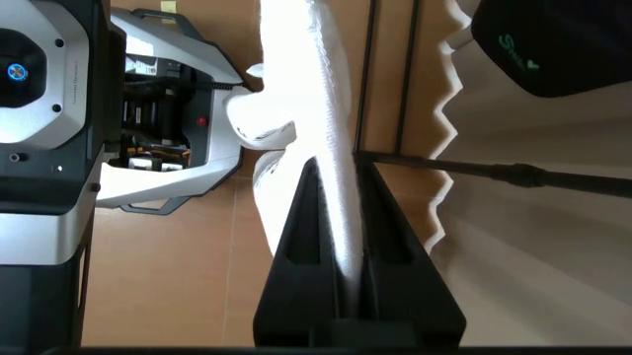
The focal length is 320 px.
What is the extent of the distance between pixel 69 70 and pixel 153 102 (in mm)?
699

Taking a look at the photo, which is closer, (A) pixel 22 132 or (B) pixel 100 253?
(A) pixel 22 132

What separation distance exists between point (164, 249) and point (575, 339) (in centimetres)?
122.7

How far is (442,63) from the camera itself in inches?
46.64

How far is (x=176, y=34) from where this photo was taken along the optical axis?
0.925 m

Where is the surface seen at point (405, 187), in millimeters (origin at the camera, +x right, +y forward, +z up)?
(364, 1245, -37)

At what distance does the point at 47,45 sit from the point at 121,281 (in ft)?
3.660

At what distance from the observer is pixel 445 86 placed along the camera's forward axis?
1.198 meters

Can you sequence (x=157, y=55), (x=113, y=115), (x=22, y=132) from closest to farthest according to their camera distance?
(x=22, y=132) < (x=113, y=115) < (x=157, y=55)

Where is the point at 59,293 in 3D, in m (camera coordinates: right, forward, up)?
(-0.253, 0.317, -0.115)

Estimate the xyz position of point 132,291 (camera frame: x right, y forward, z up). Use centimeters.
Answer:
(-67.7, 119.9, -42.8)

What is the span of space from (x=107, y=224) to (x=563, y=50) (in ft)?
4.487

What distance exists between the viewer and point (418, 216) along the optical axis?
1.266m

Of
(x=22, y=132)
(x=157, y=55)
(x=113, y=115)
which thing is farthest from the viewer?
(x=157, y=55)

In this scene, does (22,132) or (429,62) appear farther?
(429,62)

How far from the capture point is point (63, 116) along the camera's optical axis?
32.1 cm

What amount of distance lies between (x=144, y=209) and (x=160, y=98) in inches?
14.91

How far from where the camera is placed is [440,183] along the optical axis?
4.115ft

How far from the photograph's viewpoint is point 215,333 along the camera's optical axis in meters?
1.253

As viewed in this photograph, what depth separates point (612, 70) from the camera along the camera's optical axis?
0.457 metres

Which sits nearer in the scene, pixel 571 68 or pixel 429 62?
pixel 571 68

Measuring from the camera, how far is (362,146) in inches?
47.40

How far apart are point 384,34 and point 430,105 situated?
0.311 m
